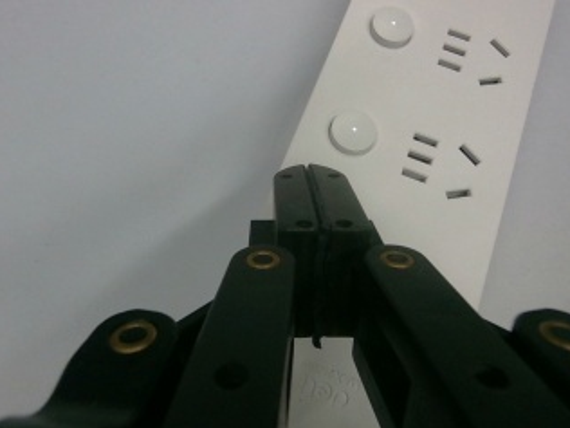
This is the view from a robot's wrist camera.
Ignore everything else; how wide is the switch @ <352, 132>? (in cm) 1.5 centimetres, roughly.
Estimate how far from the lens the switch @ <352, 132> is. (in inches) 5.0 inches, roughly.
